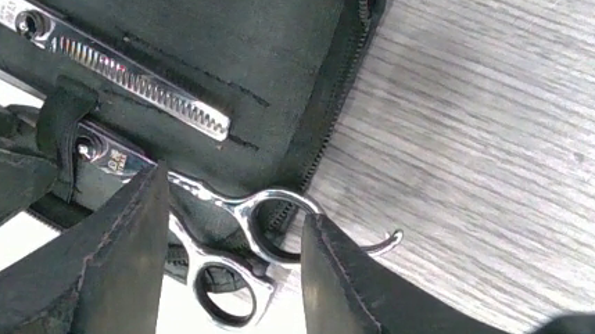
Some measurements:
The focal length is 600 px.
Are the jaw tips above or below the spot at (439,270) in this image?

Above

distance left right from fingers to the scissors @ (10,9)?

Left: 71 millimeters

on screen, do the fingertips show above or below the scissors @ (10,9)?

Below

